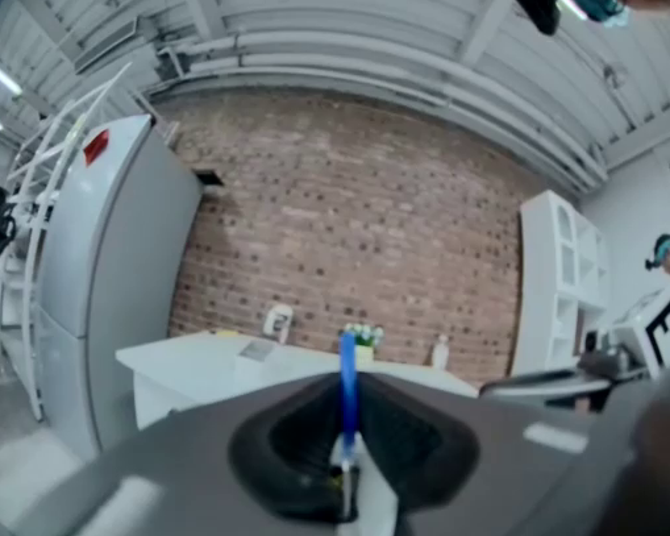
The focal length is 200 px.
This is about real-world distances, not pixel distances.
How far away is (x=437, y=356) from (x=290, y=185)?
1220 mm

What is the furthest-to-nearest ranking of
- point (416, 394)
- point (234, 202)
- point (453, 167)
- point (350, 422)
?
point (453, 167) > point (234, 202) > point (350, 422) > point (416, 394)

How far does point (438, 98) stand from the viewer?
1.091 m

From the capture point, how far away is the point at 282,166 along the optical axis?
109.5 cm

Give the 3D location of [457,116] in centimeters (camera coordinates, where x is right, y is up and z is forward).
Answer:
(95.6, 122.0, 120.0)

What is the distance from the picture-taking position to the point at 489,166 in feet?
3.892

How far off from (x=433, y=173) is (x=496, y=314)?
3.265ft

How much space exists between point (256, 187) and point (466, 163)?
1426mm

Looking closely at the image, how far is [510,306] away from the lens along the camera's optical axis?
1.027 metres

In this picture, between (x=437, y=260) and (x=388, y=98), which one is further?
(x=388, y=98)

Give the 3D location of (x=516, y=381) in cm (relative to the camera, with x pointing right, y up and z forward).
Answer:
(14.2, -8.9, 10.7)

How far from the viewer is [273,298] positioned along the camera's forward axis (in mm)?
978

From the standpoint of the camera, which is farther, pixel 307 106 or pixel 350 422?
pixel 307 106

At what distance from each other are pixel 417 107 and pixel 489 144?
667mm

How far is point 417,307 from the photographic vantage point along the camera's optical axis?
999mm

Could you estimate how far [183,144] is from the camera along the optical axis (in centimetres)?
110.8

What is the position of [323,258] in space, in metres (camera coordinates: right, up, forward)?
(-0.061, 0.048, 1.019)

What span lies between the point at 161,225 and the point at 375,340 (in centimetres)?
112.3

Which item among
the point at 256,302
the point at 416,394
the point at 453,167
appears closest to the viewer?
the point at 416,394

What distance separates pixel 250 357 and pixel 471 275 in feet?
3.959

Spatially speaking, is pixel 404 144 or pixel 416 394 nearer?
pixel 416 394

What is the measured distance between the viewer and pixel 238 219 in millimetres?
1036

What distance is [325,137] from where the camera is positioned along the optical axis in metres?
1.139
